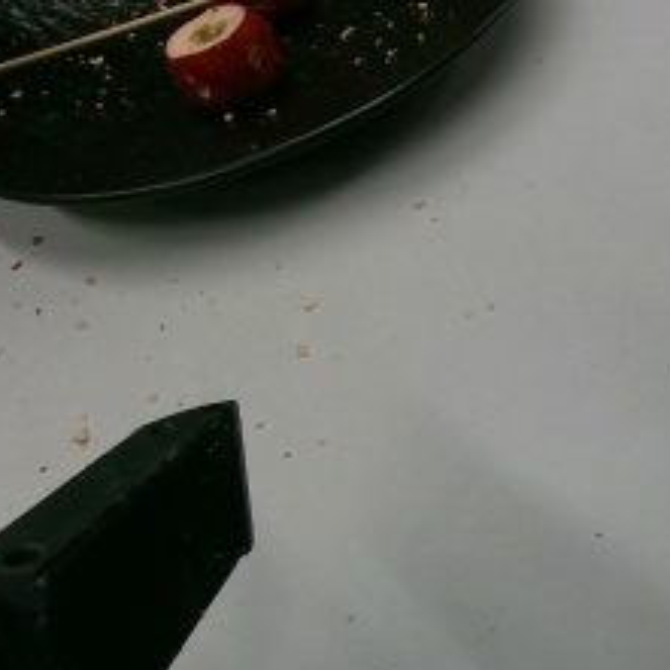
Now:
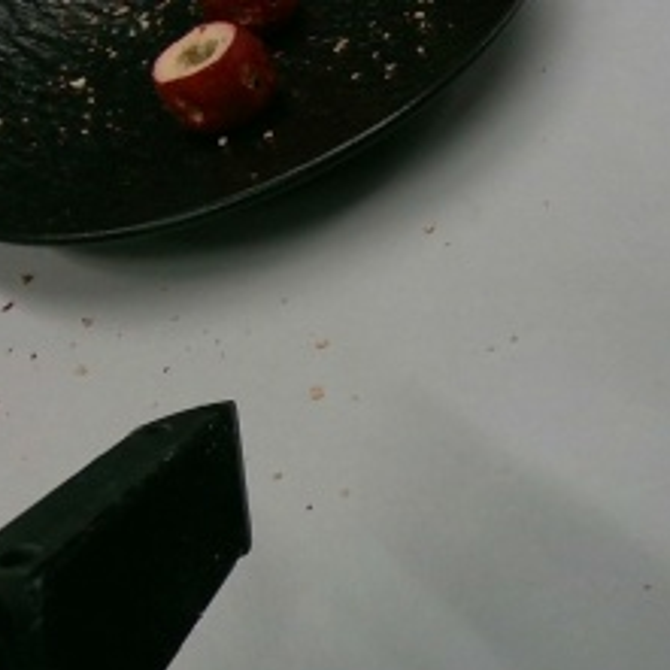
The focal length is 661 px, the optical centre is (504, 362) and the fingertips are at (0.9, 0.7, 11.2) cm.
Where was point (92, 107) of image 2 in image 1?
[108, 83]
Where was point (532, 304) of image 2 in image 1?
[511, 276]
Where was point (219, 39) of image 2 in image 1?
[229, 19]
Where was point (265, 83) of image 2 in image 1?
[271, 63]
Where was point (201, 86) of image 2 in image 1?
[210, 63]
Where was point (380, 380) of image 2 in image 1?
[363, 341]
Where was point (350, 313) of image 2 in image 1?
[339, 279]
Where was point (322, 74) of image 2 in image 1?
[327, 58]
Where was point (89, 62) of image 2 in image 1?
[108, 42]
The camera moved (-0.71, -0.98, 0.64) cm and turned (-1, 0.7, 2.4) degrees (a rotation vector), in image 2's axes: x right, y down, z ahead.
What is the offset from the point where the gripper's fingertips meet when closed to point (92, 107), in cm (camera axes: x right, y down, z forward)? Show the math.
Same point in image 1: (108, 83)
Lens distortion: small
With the camera's turn undone = (108, 83) rotated by (1, -0.7, -2.4) degrees = (82, 84)
Parallax in y = 84 - 107 = -23 px
Pixels from centre = 84 - 362 = -278 px
Depth = (focal length × move down - pixels from centre × move ahead) / parallax = (661 × (-0.98) - (-278) × 0.64) / (-23) = (-647.78 - (-177.92)) / (-23) = -469.86 / (-23) = 20.4 cm
Right of the camera ≈ -12.9 cm
Down from the camera ≈ -8.0 cm
Offset = (right, down, depth) - fingertips = (-12.9, -8.0, 20.4) - (0.9, 0.7, 11.2) = (-13.8, -8.7, 9.2) cm
Between the fingers? no
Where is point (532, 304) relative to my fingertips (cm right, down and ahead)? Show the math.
Same point in image 1: (511, 276)
Lens distortion: small
With the camera's turn undone = (511, 276) rotated by (1, -0.7, -2.4) degrees = (499, 264)
Parallax in y = 264 - 304 = -40 px
Pixels from centre = 264 - 362 = -98 px
Depth = (focal length × move down - pixels from centre × move ahead) / parallax = (661 × (-0.98) - (-98) × 0.64) / (-40) = (-647.78 - (-62.72)) / (-40) = -585.06 / (-40) = 14.6 cm
Right of the camera = (x - centre x) × depth / focal length = (532 - 504) × 14.6 / 661 = 0.6 cm
Down from the camera = (y - centre y) × depth / focal length = (304 - 362) × 14.6 / 661 = -1.3 cm
Offset = (right, down, depth) - fingertips = (0.6, -1.3, 14.6) - (0.9, 0.7, 11.2) = (-0.3, -2.0, 3.4) cm
Between the fingers? no
